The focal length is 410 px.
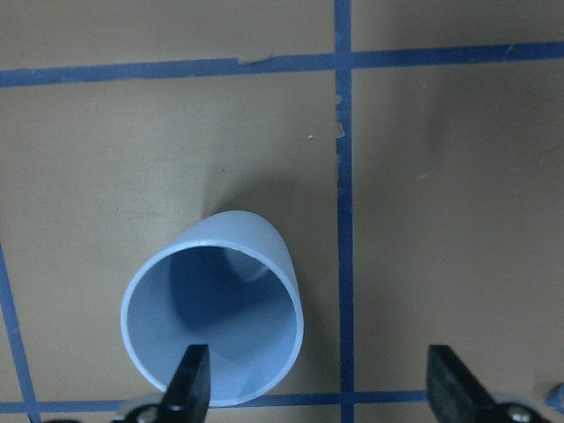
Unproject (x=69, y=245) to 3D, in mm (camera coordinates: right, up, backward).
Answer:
(-146, -22, -278)

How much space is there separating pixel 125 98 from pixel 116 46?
0.030 meters

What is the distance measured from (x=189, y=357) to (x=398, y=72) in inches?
7.93

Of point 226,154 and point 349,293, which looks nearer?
point 226,154

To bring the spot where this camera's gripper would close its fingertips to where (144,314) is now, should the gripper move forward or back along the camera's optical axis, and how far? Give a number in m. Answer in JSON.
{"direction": "forward", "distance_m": 0.034}

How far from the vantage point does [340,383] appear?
30.1 cm

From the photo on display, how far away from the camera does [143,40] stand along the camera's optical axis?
24.6 centimetres

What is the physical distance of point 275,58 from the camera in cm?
24.8

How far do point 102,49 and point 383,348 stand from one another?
272 millimetres

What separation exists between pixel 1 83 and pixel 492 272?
1.118 ft

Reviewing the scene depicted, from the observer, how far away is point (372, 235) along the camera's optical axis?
274 millimetres

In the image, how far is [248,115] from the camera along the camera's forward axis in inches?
10.07

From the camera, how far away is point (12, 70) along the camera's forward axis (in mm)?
250

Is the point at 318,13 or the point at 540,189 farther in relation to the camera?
the point at 540,189

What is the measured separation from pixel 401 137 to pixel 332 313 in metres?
0.128

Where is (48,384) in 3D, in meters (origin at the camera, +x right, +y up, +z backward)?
(-0.176, -0.128, -0.305)

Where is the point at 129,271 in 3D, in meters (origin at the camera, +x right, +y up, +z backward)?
(-0.107, -0.041, -0.282)

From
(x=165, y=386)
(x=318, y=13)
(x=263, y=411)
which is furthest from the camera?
(x=263, y=411)

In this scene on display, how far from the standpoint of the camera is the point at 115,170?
0.265m

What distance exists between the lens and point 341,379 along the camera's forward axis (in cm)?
30.0

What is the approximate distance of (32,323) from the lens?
29.2 cm

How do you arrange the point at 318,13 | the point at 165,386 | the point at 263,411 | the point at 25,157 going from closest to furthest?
the point at 165,386 → the point at 318,13 → the point at 25,157 → the point at 263,411

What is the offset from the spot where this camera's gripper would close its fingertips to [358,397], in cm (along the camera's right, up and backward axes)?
(4.3, -8.0, -14.4)

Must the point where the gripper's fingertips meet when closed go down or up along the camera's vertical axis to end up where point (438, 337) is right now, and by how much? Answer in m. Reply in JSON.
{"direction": "down", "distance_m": 0.031}

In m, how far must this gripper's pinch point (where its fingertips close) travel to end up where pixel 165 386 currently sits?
0.072

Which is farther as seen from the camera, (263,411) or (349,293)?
(263,411)

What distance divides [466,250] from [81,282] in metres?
0.265
